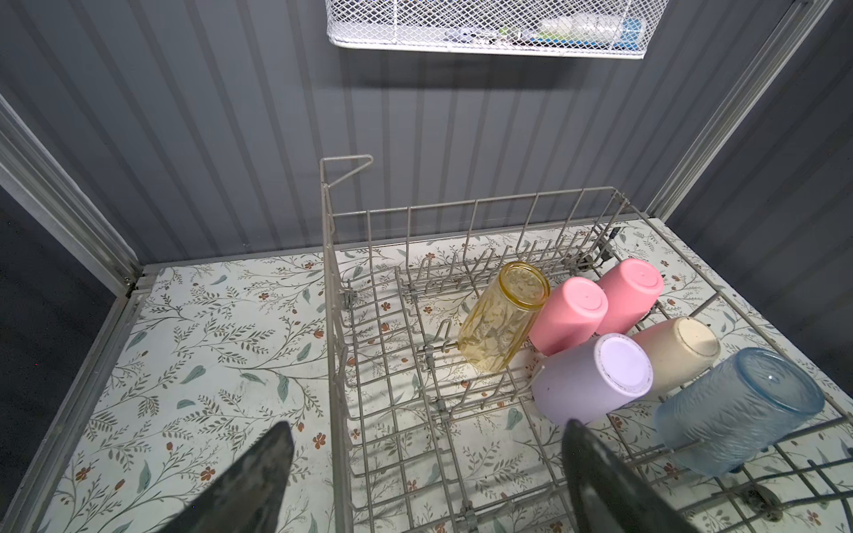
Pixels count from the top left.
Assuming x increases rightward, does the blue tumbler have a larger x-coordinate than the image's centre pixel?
yes
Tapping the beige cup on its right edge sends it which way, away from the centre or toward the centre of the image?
toward the centre
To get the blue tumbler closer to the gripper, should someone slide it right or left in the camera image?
left
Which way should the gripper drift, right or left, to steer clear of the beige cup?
left
